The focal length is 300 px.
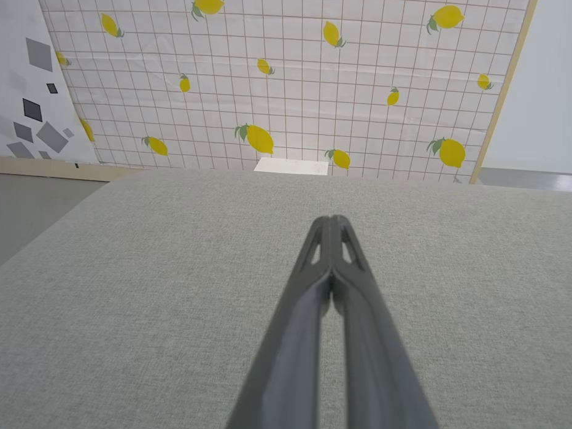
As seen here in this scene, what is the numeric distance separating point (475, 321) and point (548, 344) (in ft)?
0.169

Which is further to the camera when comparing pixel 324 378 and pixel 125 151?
pixel 125 151

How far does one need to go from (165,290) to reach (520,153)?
1.209m

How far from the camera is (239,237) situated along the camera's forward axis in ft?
1.026

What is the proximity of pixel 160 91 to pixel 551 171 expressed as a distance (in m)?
1.361

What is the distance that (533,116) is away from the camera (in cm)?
89.2

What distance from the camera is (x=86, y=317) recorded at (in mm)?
251

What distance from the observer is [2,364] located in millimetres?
225

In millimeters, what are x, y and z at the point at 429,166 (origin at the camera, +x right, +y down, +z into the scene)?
(444, -151, 877)

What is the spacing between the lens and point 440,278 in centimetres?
25.2

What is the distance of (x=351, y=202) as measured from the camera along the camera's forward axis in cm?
36.2

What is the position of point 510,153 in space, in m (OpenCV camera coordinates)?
(0.806, -0.219, 0.977)

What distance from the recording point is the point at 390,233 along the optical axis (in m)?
0.304

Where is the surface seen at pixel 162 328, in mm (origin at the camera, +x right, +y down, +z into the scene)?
(-92, 85, 236)

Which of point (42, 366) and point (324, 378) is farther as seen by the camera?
point (42, 366)

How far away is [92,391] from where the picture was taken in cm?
20.4

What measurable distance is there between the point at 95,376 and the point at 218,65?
797 mm

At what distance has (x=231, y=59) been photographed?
31.61 inches

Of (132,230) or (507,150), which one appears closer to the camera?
(132,230)

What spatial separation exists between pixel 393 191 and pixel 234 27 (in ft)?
2.097

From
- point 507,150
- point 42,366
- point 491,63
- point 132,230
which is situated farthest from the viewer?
point 507,150

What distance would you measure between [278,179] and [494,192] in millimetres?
301

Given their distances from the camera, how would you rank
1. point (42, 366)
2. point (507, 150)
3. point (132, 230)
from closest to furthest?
point (42, 366) → point (132, 230) → point (507, 150)
